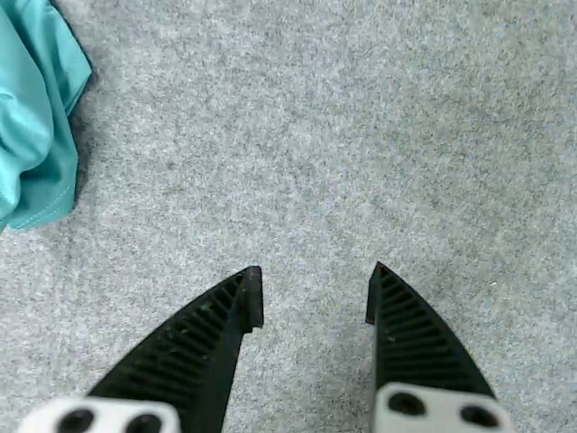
Query: Along the viewing direction, how far away is the teal shirt @ 36,118? In inches, please. Tell me briefly.
Result: About 7.3 inches from the camera.
Query: In this picture, how far from the camera is the grey carpeted table @ 361,135? In inches, please. Answer in a sentence.
Result: It's roughly 9.1 inches from the lens.
Query: What's the range from the camera to the spot at 109,153? In inches, please. Answer in a sentence.
Result: Its depth is about 8.9 inches.
Query: Compute the depth of the spot at 521,418 in camera coordinates. In inches, please. Tell me briefly.
Result: Roughly 11.2 inches.
Query: Report the depth value at the spot at 489,254. In inches, please. Answer in a sentence.
Result: I'd estimate 10.0 inches.
Query: How far is the spot at 140,114 from me, looking through this camera? In inches, please. Tell me briefly.
Result: Around 8.7 inches.
Query: In this picture, how far from the camera is the spot at 368,349? In inches, please. Answer in a sentence.
Result: The depth is 10.4 inches.
Query: The spot at 347,165 — depth? In inches, please. Tell me briefly.
Result: 9.3 inches, roughly.
